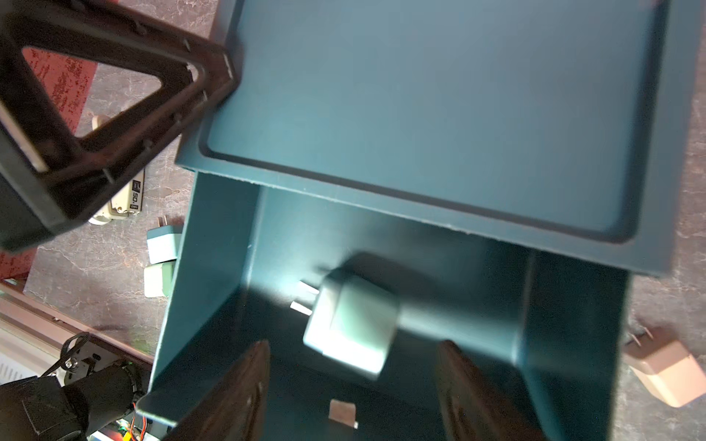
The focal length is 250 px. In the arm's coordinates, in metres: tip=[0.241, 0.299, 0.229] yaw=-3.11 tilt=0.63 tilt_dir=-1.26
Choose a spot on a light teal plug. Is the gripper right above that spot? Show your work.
Light teal plug: pixel (352, 321)
Going straight down, the gripper lands at: (364, 328)
Error right in the image ~ -0.007 m
Error up in the image ~ 0.003 m
Image right, in the arm's axes = (cos(yaw), sin(yaw)) = (cos(-3.11), sin(-3.11)) = (-1.000, -0.032)
Image up, in the arm's axes = (-sin(yaw), cos(yaw)) = (0.032, -1.000)
Move = error right * image right + error up * image up = -0.007 * (-1.000, -0.032) + 0.003 * (0.032, -1.000) = (0.007, -0.003) m
Target = tip + move = (0.241, 0.299) + (0.007, -0.003) = (0.248, 0.296) m
Distance to move = sqrt(0.007**2 + (-0.003)**2) = 0.008 m
Lined up (within 0.02 m)? 0.008 < 0.02, so yes
